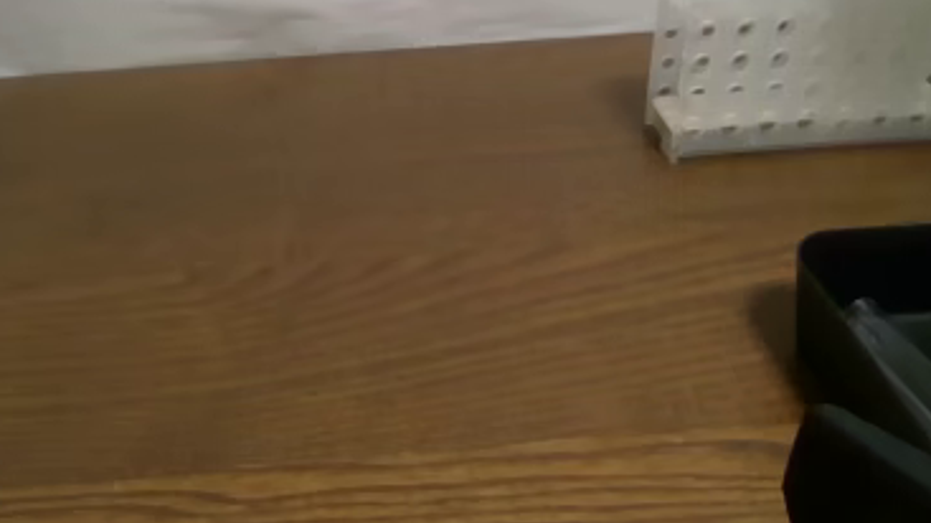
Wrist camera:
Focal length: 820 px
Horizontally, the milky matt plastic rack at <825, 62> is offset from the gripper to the right.
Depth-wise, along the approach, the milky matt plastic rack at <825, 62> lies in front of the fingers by 0.367 meters.
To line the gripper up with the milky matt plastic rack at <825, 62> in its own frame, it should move 0.221 meters to the right and 0.083 meters down.
